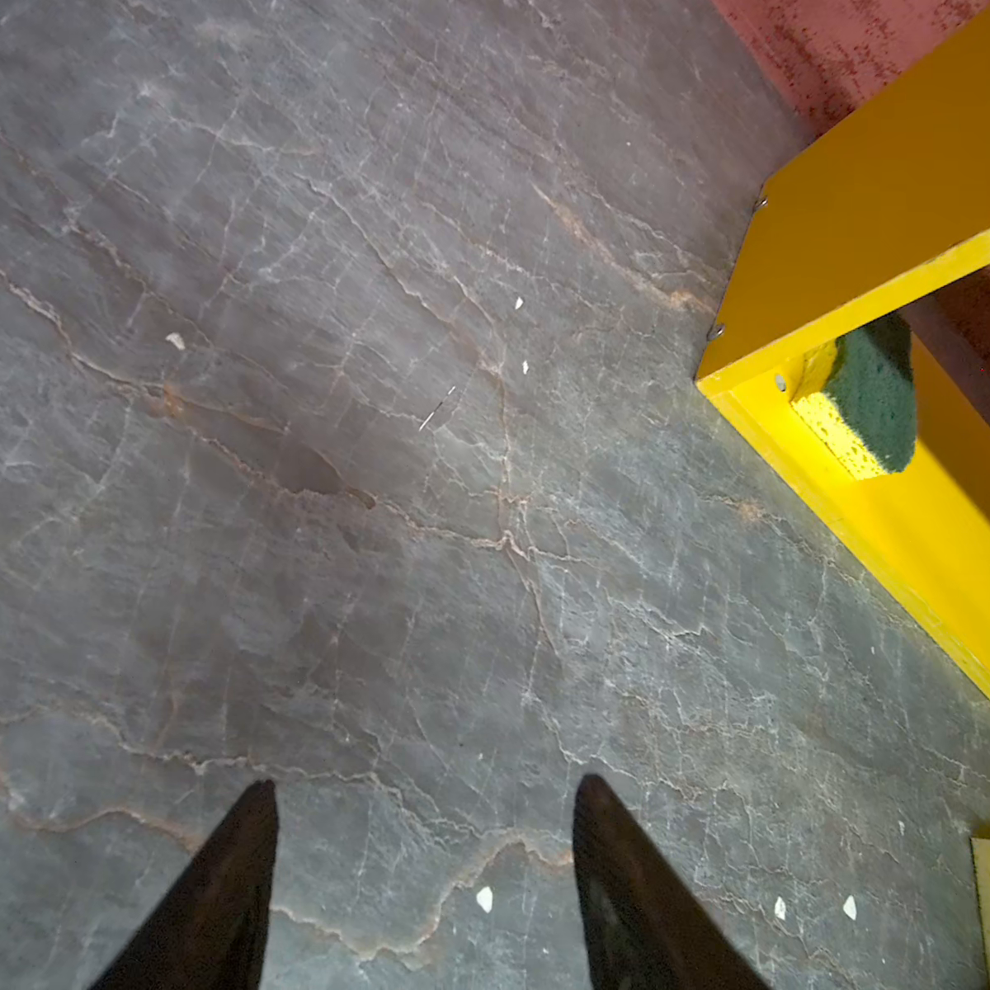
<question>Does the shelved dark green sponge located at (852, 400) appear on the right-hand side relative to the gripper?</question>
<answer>Yep.</answer>
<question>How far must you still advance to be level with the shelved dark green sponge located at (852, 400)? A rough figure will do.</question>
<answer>9in.</answer>
